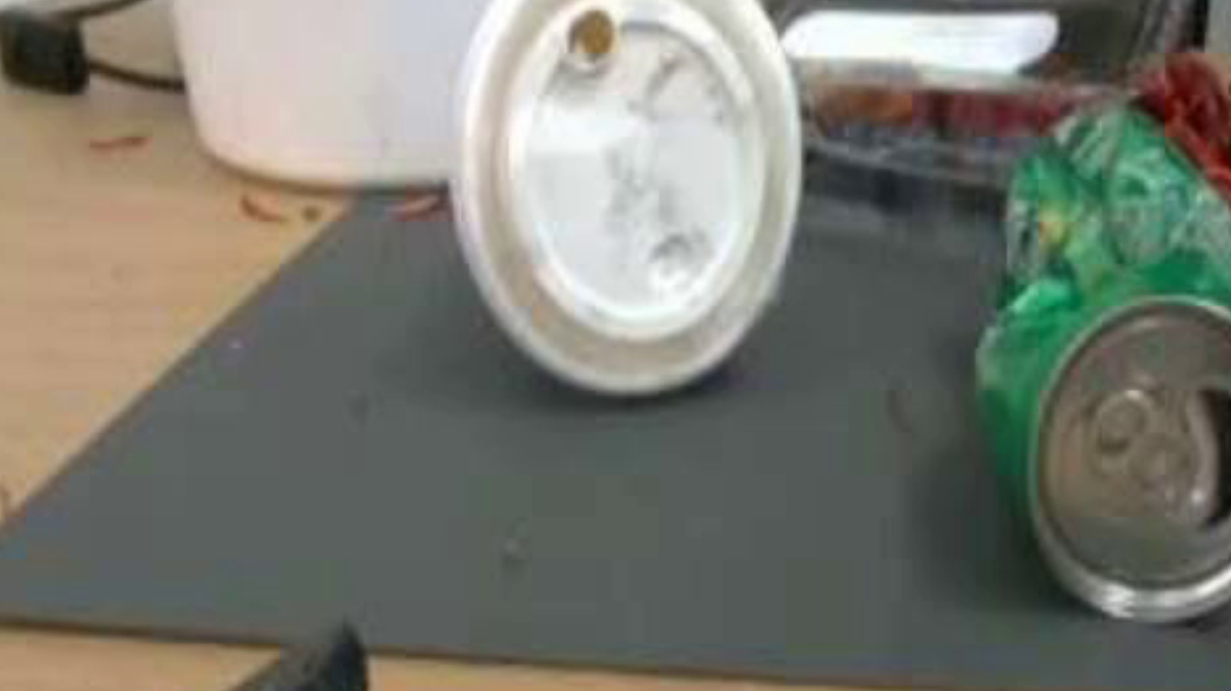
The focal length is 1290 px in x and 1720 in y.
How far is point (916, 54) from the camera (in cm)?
56.4
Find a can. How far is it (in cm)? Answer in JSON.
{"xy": [1142, 399], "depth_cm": 25.0}
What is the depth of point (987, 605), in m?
0.271
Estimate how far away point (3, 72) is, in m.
0.637
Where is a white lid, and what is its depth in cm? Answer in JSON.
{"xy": [631, 130], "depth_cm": 32.3}
